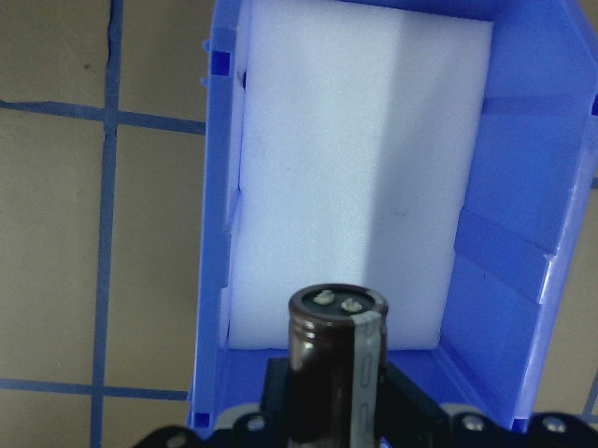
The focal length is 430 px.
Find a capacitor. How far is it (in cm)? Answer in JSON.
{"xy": [337, 327], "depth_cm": 12.2}
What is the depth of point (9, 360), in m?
0.367
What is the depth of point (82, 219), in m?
0.343
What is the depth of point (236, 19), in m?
0.199
